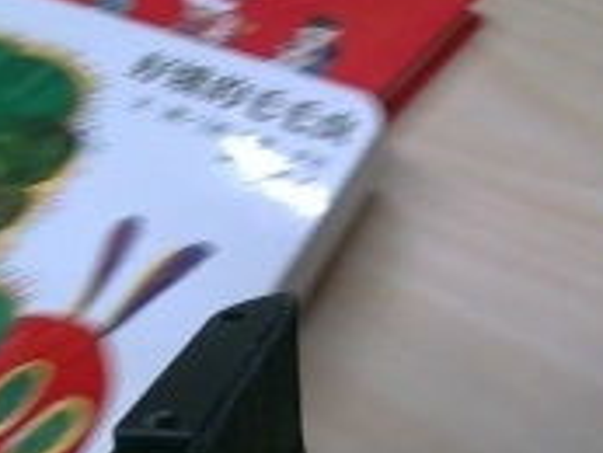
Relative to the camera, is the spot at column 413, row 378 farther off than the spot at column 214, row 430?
yes
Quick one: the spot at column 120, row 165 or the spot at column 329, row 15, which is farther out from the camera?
the spot at column 329, row 15
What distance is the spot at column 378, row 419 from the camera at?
138 mm
